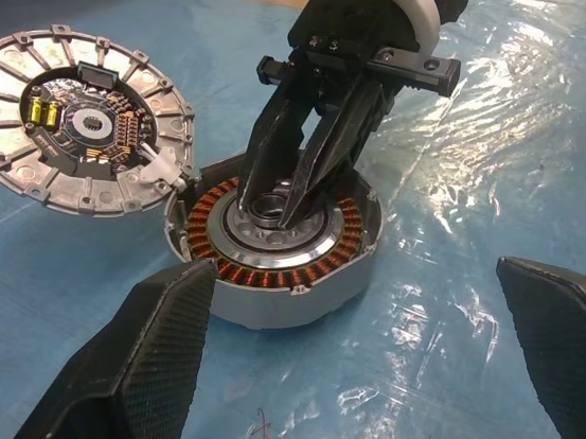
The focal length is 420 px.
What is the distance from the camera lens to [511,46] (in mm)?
446

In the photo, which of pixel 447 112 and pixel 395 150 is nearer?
pixel 395 150

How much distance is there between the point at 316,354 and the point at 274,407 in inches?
1.05

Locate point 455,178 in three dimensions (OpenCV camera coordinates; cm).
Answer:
(10.2, -2.5, 25.8)

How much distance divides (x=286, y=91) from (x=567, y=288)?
0.149 meters

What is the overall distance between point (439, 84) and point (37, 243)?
0.204 metres

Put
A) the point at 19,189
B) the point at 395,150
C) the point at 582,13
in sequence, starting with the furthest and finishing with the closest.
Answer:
the point at 582,13 → the point at 395,150 → the point at 19,189

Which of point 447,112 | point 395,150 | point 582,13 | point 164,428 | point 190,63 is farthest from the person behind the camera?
point 582,13

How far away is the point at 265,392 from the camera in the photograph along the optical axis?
0.154 metres

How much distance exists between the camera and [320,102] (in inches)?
7.90

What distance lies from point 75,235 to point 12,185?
0.213 ft

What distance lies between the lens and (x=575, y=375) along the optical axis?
0.069 meters

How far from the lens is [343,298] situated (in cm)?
16.7

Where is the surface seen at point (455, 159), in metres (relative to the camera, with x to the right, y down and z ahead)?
(0.108, -0.040, 0.275)

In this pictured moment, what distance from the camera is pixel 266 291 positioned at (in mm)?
147

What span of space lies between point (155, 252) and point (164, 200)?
0.115ft

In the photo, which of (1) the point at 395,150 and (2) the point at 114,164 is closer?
(2) the point at 114,164

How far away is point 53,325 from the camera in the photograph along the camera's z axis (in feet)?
0.589

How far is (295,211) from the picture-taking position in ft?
0.568

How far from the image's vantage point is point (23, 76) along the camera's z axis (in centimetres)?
17.4

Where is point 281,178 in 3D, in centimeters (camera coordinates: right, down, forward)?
(-0.5, -1.9, 19.5)

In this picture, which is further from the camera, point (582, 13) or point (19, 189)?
point (582, 13)

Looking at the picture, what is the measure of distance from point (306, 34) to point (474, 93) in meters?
0.229
